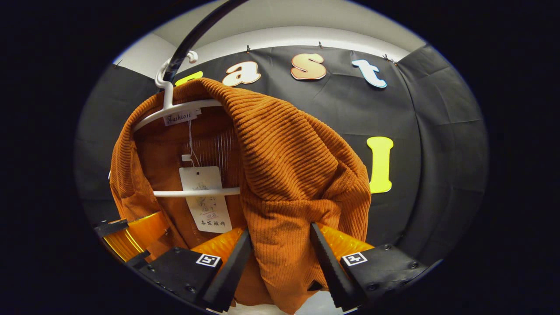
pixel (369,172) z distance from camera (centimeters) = 53.6
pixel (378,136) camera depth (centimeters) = 54.0
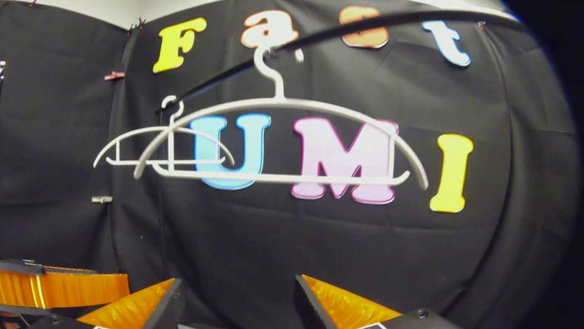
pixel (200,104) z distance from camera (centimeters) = 84.3
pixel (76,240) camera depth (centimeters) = 63.6
